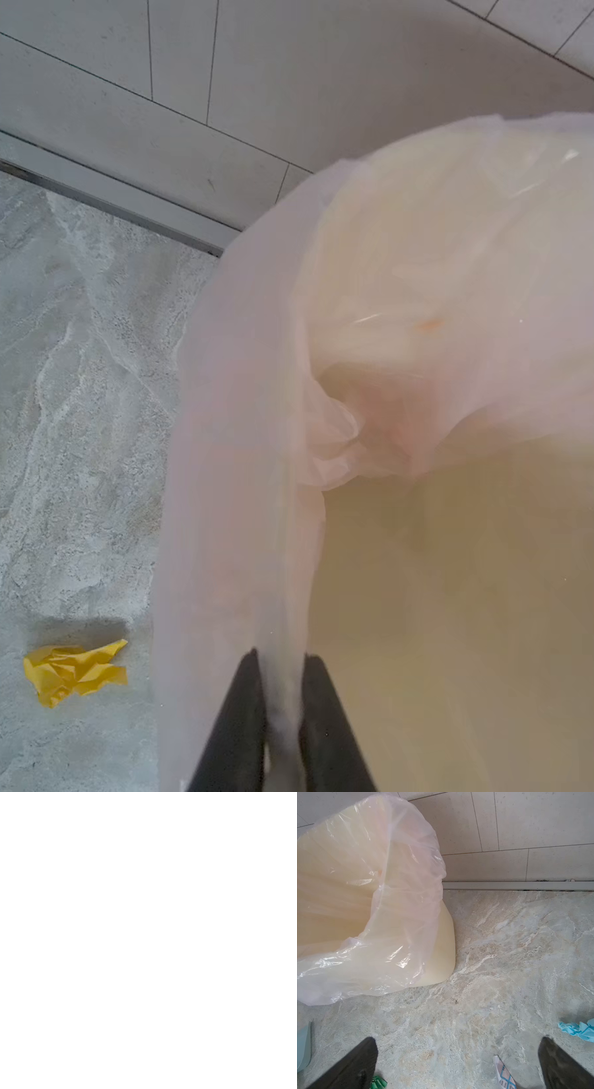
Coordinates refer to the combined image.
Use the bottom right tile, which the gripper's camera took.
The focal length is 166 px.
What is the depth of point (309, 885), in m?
0.309
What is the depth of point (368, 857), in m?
0.314
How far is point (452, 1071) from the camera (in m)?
0.339
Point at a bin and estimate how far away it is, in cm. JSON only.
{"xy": [327, 895], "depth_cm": 32.9}
